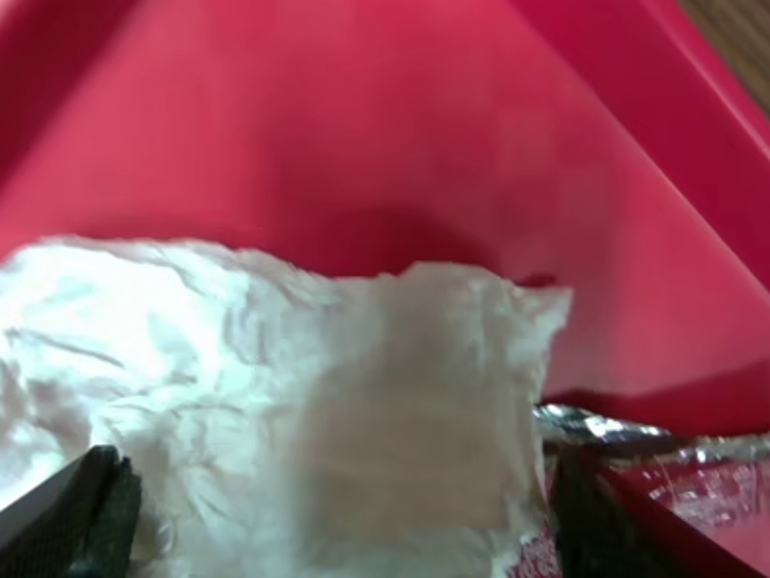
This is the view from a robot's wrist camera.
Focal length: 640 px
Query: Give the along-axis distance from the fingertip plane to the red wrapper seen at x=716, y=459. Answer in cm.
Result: 4.2 cm
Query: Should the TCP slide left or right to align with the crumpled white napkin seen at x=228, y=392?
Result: Left
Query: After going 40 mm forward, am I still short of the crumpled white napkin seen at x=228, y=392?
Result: No
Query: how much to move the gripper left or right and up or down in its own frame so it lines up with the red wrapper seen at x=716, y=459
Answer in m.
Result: 0.088 m right, 0.037 m down
